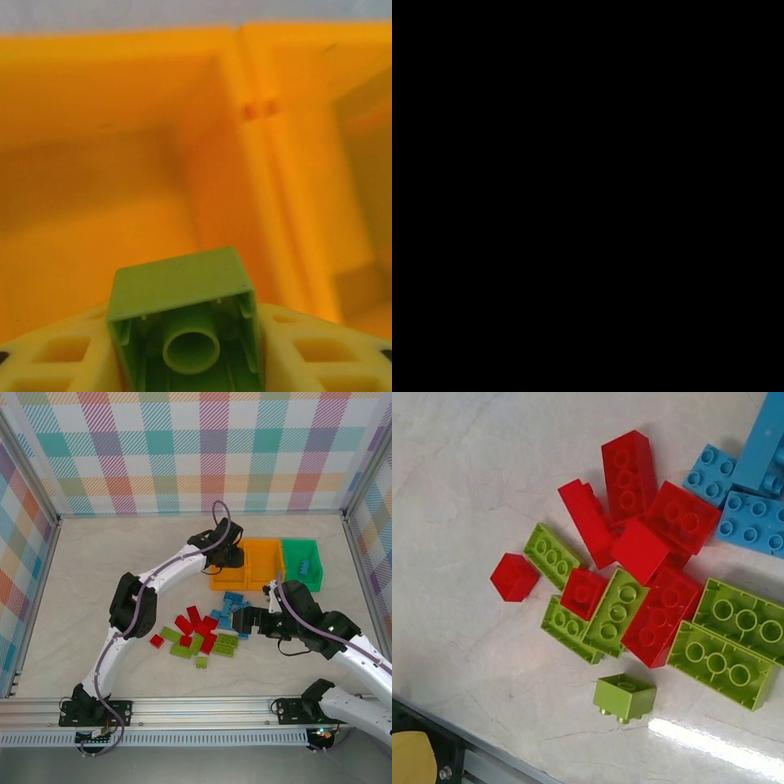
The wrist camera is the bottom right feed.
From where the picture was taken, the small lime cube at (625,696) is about 0.284 metres away.
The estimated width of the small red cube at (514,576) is 0.038 metres.
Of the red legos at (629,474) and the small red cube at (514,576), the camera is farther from the small red cube.
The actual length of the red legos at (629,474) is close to 0.062 metres.
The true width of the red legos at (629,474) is 0.037 metres.
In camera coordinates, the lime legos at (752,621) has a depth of 0.258 metres.
